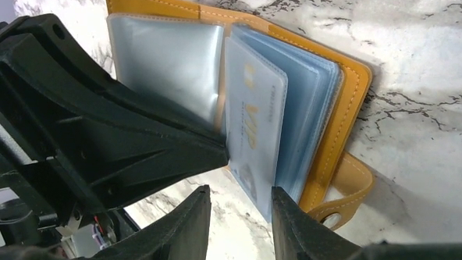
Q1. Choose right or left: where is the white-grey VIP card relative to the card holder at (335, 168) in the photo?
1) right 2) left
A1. 2) left

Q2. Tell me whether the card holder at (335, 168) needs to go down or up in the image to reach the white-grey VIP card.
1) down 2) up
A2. 2) up

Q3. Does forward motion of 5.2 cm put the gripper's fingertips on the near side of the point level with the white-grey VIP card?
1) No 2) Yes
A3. 1) No

